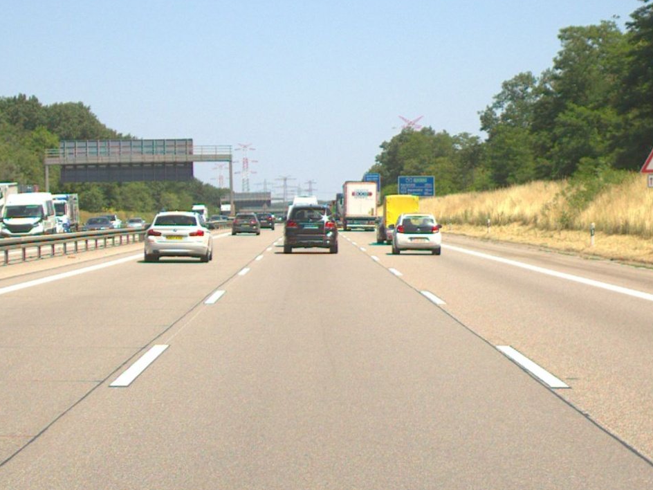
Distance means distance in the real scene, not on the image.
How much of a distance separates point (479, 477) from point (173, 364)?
382 inches

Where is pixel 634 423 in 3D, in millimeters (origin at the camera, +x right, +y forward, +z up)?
(2160, 16603, -1246)

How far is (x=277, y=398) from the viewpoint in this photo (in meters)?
18.9

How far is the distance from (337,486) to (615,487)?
4.98 feet

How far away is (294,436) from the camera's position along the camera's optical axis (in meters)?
15.5

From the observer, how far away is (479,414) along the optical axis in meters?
17.3

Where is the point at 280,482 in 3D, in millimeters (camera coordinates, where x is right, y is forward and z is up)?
(-253, 13040, -1299)

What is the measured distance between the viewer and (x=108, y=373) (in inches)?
839

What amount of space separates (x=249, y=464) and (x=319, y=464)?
0.42 meters

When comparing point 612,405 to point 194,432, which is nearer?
point 194,432

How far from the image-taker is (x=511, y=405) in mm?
18095

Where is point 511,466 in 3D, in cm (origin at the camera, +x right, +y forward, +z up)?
(109, 1399, -130)

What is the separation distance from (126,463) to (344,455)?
1425 millimetres

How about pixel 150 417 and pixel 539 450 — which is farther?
pixel 150 417

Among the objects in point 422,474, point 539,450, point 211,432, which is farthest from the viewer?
point 211,432

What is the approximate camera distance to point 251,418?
16.9 m

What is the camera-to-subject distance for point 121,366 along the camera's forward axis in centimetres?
2219

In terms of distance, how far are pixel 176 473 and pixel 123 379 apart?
6.87 meters

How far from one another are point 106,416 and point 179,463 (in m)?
3.16

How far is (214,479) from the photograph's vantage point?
13144 mm

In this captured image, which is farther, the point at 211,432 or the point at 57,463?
the point at 211,432

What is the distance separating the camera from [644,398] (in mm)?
18876

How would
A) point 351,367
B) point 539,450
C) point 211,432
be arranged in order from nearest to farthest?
point 539,450
point 211,432
point 351,367
